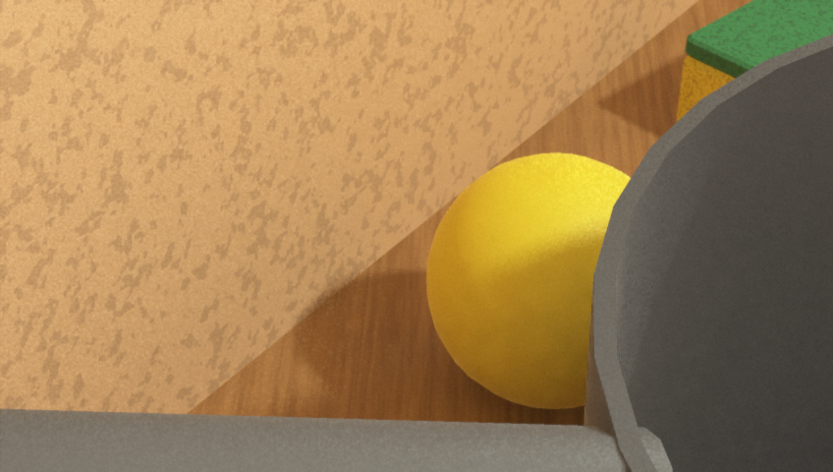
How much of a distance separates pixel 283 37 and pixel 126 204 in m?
0.052

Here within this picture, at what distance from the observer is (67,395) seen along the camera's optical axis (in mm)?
338

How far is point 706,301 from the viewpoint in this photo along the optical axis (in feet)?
0.968

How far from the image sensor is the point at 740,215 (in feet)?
0.954

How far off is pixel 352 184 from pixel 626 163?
96mm

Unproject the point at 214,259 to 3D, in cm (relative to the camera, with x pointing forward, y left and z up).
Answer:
(36.4, 4.4, -0.5)

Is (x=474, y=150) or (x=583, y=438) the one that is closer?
(x=583, y=438)

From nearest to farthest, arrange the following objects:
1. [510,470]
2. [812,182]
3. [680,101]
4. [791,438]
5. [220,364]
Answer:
[510,470] < [812,182] < [791,438] < [220,364] < [680,101]

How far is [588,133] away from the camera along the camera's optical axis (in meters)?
0.474

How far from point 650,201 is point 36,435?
0.107 m

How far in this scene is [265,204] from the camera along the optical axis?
0.373 metres

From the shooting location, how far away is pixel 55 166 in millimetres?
310

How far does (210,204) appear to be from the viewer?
355 mm

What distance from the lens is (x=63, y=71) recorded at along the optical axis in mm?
302

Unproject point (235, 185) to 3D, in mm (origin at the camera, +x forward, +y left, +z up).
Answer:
(360, 39, 11)

